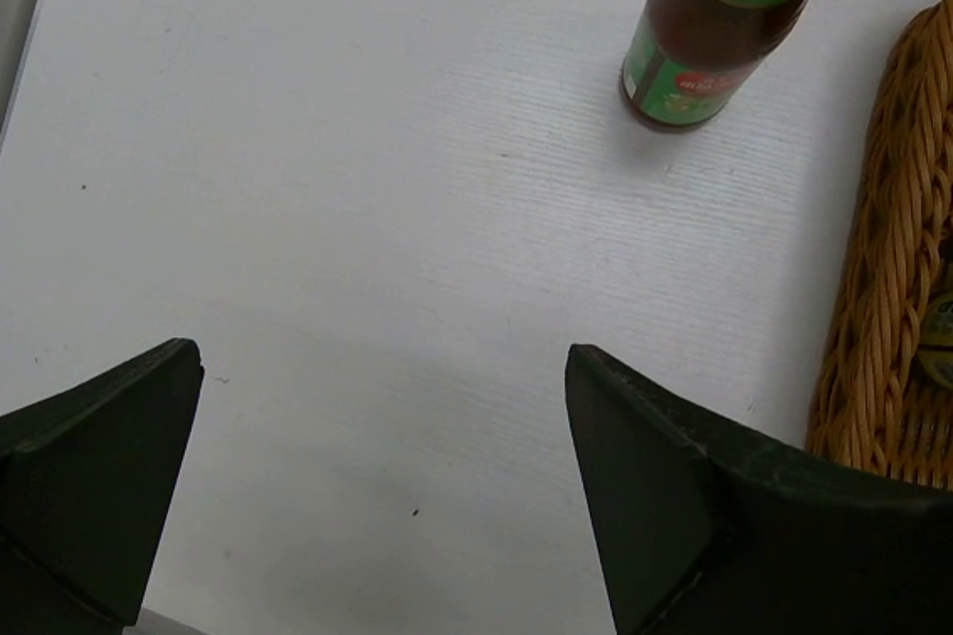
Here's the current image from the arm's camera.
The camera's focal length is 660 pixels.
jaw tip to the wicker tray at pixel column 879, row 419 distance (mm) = 217
